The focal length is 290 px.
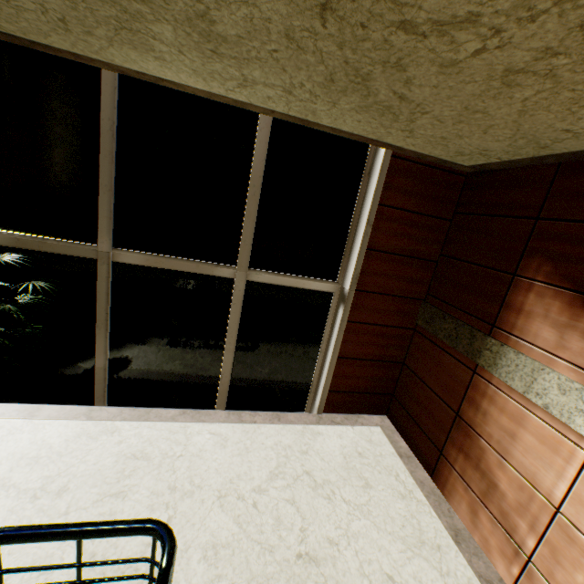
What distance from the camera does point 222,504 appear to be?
2518 millimetres

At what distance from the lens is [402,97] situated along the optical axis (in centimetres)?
181

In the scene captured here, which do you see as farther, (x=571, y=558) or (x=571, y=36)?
(x=571, y=558)

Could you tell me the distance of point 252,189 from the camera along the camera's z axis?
119 inches

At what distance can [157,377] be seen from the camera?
3514mm

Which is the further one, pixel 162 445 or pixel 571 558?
pixel 162 445

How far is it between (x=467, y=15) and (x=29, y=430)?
14.2 ft

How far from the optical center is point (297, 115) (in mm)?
2562

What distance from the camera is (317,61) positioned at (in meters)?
1.60

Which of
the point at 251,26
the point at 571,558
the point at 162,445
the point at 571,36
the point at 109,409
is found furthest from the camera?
the point at 109,409

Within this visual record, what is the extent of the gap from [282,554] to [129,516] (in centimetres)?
123

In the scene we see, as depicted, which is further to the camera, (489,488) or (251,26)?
(489,488)

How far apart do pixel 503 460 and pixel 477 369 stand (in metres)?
0.78

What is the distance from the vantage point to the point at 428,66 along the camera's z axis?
1.43 meters

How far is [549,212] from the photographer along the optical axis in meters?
2.41

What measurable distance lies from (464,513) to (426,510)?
345mm

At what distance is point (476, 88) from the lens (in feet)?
5.03

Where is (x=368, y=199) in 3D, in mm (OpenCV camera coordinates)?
(846, -1028, 3242)

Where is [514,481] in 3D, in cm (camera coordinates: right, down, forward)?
(183, 156, 240)

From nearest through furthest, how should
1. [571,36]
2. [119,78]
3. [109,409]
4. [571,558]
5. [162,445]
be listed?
[571,36] < [571,558] < [119,78] < [162,445] < [109,409]

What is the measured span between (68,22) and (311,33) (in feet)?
4.99

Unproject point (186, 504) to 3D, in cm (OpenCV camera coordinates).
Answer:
(-89, 179, 246)

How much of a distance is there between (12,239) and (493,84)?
155 inches
